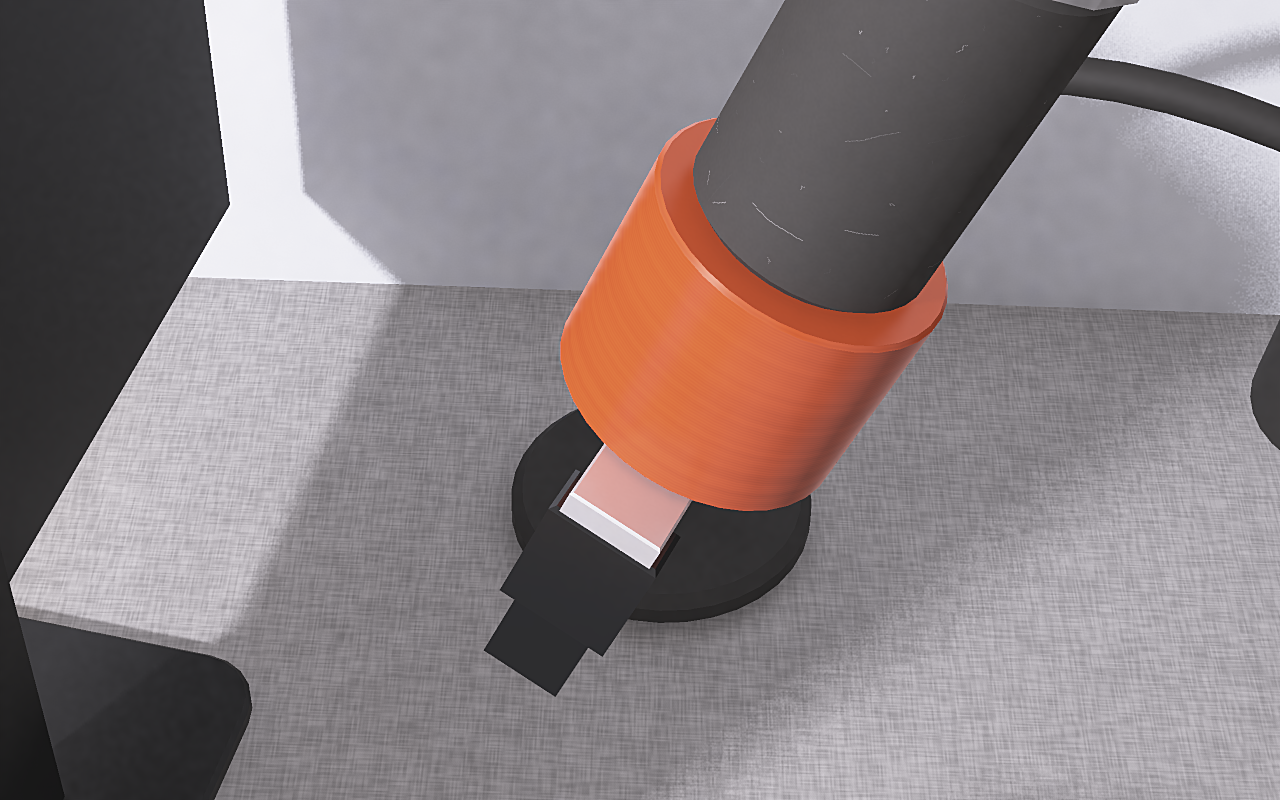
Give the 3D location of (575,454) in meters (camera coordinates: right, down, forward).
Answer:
(-0.029, 0.025, 0.982)

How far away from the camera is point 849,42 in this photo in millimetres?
349

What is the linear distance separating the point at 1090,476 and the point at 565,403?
0.820 feet

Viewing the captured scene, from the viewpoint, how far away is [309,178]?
1.044m

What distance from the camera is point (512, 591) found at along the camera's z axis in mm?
417

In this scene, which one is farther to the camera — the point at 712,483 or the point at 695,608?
the point at 695,608

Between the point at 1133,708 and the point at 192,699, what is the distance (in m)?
0.393

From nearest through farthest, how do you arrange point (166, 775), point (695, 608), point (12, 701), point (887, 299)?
point (887, 299)
point (12, 701)
point (166, 775)
point (695, 608)

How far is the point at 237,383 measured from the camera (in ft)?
3.393

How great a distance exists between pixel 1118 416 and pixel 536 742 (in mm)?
339

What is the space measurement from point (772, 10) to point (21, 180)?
359mm

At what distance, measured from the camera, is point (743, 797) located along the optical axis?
87.0cm

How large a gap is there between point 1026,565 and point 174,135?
418 millimetres

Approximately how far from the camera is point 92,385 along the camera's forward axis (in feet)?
2.857

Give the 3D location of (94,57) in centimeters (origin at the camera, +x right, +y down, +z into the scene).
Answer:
(-20.7, -13.0, 81.6)

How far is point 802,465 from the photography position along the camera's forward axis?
1.331 ft

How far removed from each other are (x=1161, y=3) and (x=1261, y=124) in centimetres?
25.4

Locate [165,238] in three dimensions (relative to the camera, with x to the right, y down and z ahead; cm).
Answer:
(-20.3, -6.9, 92.1)

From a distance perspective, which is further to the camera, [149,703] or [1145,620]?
[1145,620]

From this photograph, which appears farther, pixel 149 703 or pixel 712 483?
pixel 149 703

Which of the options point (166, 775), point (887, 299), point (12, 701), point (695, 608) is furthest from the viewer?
point (695, 608)

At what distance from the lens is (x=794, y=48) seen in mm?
360

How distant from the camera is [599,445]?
0.986 m
